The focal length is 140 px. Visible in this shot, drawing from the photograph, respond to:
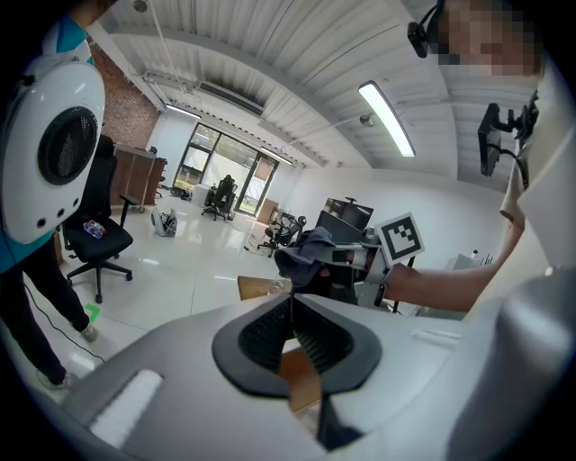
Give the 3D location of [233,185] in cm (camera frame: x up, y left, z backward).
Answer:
(107.9, 144.6, -327.1)

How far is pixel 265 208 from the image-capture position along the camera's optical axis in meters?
5.365

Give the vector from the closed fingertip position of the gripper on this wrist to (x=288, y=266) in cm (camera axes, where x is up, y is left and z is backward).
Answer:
(-0.8, 1.0, -10.3)

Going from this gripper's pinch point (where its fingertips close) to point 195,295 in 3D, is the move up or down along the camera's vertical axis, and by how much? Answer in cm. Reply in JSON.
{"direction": "down", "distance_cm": 61.7}

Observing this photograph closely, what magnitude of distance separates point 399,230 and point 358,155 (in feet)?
9.753

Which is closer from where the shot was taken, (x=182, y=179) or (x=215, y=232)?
(x=215, y=232)

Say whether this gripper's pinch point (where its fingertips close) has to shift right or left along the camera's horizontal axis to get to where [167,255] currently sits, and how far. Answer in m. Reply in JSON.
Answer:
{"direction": "left", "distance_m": 1.533}

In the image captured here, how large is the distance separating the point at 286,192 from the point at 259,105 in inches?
131.80

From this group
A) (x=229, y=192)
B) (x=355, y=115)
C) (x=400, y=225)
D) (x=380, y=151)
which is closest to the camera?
(x=400, y=225)

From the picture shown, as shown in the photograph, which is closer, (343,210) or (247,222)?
(343,210)

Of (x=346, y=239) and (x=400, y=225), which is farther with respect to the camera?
(x=346, y=239)

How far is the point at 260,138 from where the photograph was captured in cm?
425.7

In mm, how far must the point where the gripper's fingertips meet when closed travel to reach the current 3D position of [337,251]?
125

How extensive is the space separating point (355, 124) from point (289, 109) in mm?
1308

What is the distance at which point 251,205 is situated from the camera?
5.338 m

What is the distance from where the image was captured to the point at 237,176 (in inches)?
190.15

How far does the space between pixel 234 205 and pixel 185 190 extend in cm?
174.1

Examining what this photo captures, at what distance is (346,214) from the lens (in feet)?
8.177

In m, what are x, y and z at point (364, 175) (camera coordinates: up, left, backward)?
(1.222, -1.745, -2.803)

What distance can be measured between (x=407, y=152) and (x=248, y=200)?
5046 millimetres

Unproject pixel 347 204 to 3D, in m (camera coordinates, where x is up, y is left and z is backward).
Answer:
(0.448, -1.137, -2.517)

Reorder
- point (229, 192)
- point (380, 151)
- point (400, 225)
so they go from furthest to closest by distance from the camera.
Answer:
point (229, 192), point (380, 151), point (400, 225)

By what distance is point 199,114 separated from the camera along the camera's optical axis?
321.2cm

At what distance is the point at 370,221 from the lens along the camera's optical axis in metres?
2.456

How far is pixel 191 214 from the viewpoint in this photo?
286.0 centimetres

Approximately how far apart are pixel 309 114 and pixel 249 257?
9.551 ft

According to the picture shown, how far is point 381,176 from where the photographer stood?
2.460 meters
